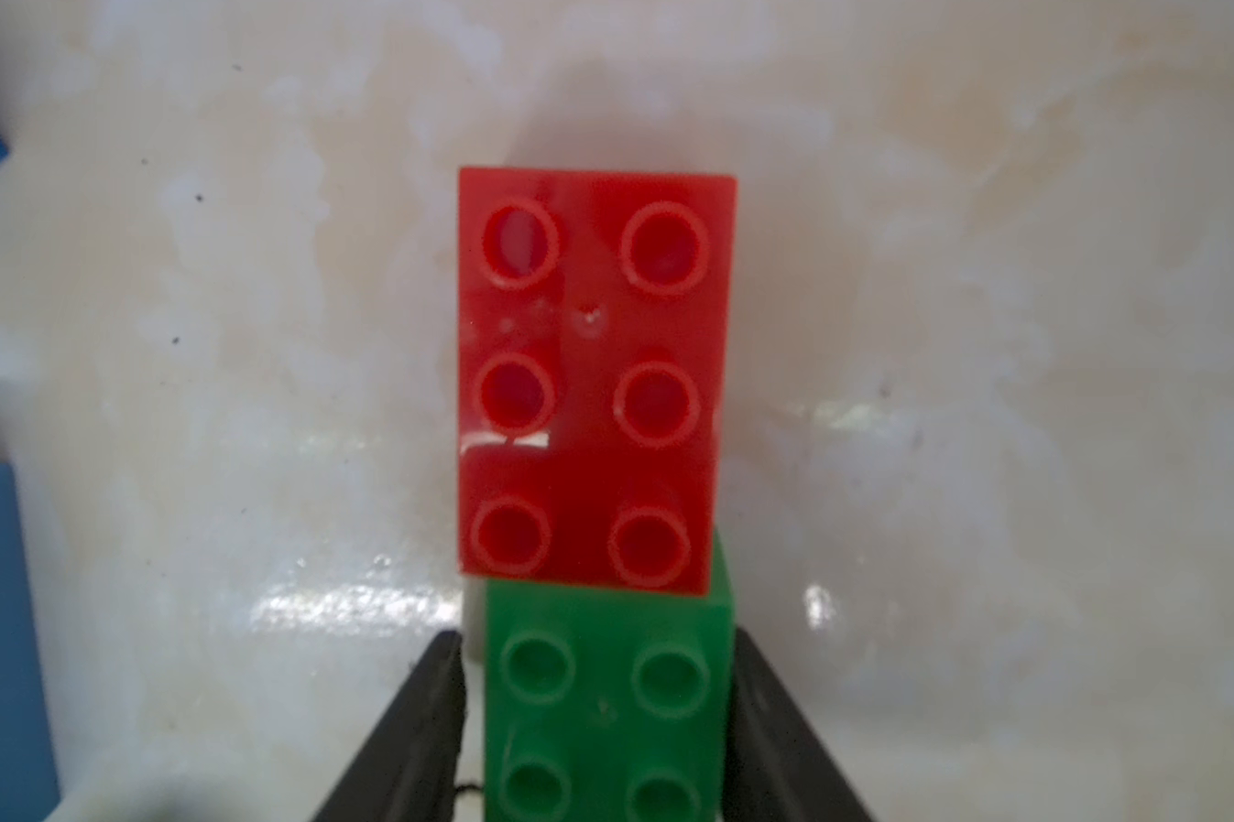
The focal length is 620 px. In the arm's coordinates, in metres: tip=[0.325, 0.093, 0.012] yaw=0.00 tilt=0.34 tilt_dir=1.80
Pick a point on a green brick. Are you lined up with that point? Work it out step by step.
Green brick: pixel (604, 738)
Spot straight below the gripper: (593, 679)
Offset right in the image: about 0.002 m
Offset up in the image: about 0.005 m (as if seen from straight overhead; perspective puts the point's pixel below the landing spot)
Image right, in the arm's axes = (cos(yaw), sin(yaw)) = (cos(0.00), sin(0.00)) = (1.000, 0.000)
Image up, in the arm's axes = (-sin(yaw), cos(yaw)) = (0.000, 1.000)
Move = offset right * image right + offset up * image up = 0.002 * (1.000, 0.000) + 0.005 * (0.000, 1.000) = (0.002, 0.005) m
Goal = tip + move = (0.325, 0.093) + (0.002, 0.005) = (0.327, 0.098) m
Distance to move = sqrt(0.002^2 + 0.005^2) = 0.005 m
Lined up (within 0.02 m)? 0.005 < 0.02, so yes
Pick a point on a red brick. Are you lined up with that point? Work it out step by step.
Red brick: pixel (596, 377)
Spot straight below the gripper: (593, 679)
Offset right in the image: about 0.001 m
Offset up in the image: about 0.049 m
Image right, in the arm's axes = (cos(yaw), sin(yaw)) = (cos(0.00), sin(0.00)) = (1.000, 0.000)
Image up, in the arm's axes = (-sin(yaw), cos(yaw)) = (0.000, 1.000)
Move = offset right * image right + offset up * image up = 0.001 * (1.000, 0.000) + 0.049 * (0.000, 1.000) = (0.001, 0.049) m
Goal = tip + move = (0.325, 0.093) + (0.001, 0.049) = (0.326, 0.142) m
Distance to move = sqrt(0.001^2 + 0.049^2) = 0.049 m
Lined up (within 0.02 m)? 0.049 >= 0.02, so no
